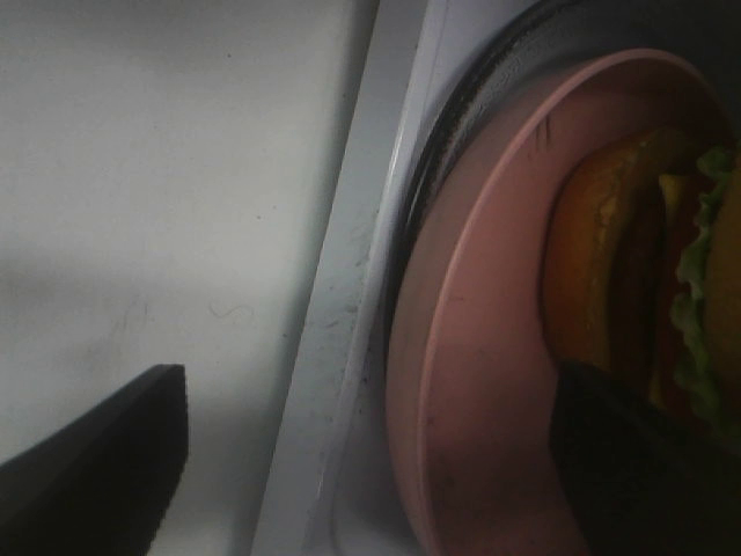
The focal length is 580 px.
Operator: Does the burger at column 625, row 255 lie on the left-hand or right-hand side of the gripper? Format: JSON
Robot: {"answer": "right"}
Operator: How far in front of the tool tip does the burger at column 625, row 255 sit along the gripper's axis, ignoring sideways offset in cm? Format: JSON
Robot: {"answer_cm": 8.8}
